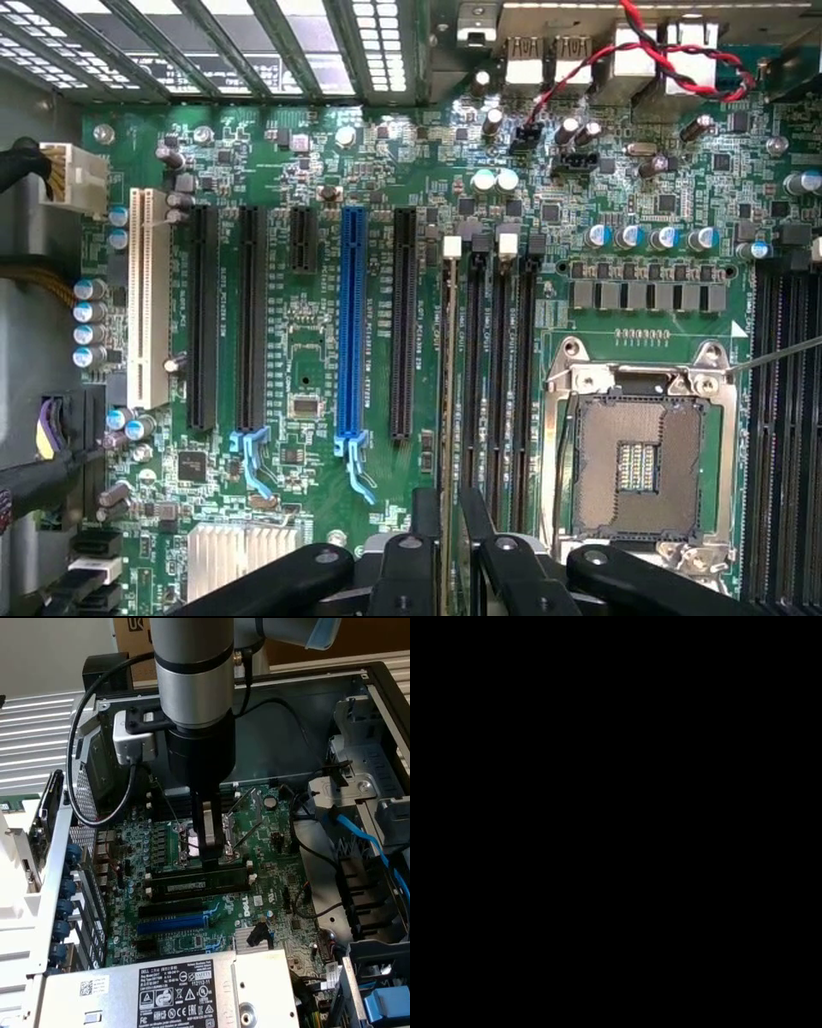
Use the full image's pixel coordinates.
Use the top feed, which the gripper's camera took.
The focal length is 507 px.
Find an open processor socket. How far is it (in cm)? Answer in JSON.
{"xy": [640, 462], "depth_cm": 20.3}
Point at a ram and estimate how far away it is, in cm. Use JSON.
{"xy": [447, 384], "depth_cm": 20.1}
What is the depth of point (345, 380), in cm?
20.0
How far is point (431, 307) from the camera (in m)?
0.206
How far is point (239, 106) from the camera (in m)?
0.207
